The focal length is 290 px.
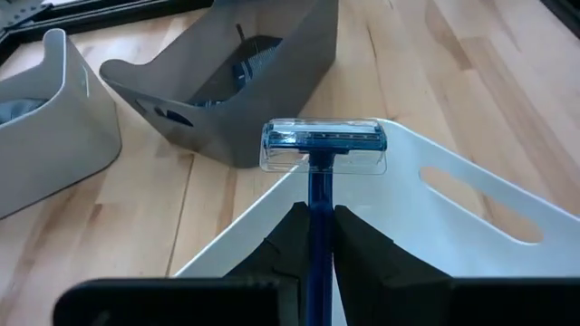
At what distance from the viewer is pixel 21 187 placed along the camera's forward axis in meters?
0.251

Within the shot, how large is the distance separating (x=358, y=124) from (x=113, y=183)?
25.5cm

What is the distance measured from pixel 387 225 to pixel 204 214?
0.137m

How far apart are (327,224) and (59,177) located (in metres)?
0.278

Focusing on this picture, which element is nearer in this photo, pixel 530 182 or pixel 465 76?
pixel 530 182

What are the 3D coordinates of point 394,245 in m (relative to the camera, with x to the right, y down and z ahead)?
(0.026, 0.020, 0.073)

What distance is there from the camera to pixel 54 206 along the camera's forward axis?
264mm

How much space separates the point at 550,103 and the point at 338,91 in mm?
172

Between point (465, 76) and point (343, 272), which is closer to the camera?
point (343, 272)

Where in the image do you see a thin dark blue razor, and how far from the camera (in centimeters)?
[319,167], 9.4 centimeters

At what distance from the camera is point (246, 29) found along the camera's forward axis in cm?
34.9

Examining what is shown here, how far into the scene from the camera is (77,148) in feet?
0.824

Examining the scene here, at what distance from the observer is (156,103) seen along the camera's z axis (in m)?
0.213

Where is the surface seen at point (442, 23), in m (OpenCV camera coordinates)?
(0.163, -0.155, 0.316)

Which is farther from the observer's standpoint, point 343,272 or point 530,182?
point 530,182

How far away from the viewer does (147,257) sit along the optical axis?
0.218 m

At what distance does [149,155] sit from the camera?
27.9 centimetres

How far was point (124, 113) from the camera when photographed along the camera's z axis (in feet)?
1.063
